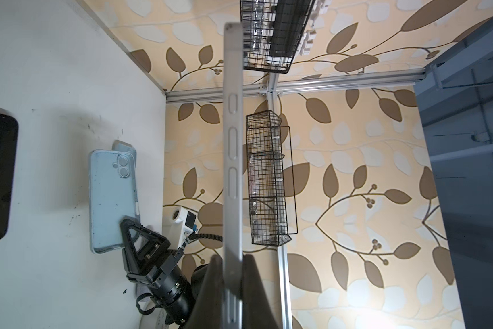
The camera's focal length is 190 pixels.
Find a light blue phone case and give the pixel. (113, 199)
